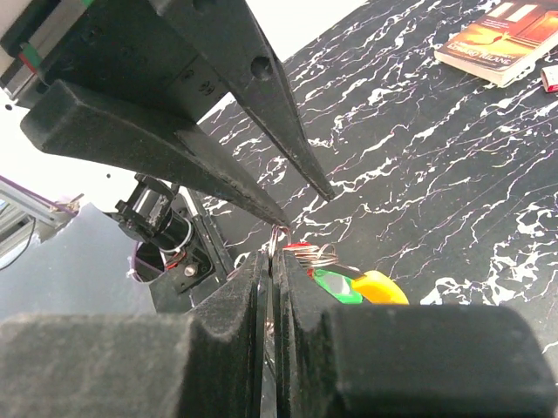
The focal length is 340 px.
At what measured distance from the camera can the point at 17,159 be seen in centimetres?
68.3

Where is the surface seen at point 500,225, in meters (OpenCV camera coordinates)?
(0.254, 0.016, 0.391)

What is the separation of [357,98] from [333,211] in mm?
227

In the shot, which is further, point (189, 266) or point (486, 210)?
point (189, 266)

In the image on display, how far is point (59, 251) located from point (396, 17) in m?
0.829

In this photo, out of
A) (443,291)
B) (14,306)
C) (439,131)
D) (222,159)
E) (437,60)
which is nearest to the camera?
(222,159)

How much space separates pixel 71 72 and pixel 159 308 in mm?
475

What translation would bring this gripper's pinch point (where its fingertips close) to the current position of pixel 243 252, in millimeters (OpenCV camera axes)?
(-46, 44, 365)

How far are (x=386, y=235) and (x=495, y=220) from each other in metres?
0.124

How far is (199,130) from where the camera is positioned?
0.170m

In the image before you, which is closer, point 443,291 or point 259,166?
point 443,291

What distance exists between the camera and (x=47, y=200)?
29.42 inches

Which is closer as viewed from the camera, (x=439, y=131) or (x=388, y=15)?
(x=439, y=131)

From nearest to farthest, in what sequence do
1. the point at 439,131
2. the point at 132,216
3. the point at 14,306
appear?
the point at 132,216 → the point at 439,131 → the point at 14,306

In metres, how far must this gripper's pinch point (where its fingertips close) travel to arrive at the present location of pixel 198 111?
0.080

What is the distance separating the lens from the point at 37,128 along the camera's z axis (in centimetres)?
9.9

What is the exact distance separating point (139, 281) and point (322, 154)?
0.368 meters

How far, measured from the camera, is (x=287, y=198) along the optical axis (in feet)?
1.761

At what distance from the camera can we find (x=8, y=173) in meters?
0.692

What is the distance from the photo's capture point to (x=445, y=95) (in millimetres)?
521

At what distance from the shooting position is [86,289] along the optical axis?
0.611 metres

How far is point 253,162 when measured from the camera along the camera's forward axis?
0.612 m

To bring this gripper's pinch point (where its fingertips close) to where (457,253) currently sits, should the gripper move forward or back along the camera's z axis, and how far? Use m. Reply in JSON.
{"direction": "forward", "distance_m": 0.244}

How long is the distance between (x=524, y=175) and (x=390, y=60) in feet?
1.047

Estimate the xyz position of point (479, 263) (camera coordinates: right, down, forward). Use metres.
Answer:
(0.222, 0.057, 0.379)

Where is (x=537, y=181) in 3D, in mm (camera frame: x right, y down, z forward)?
(305, -36, 400)

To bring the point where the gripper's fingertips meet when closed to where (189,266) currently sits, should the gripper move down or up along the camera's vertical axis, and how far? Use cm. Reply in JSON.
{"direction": "down", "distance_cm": 6.7}
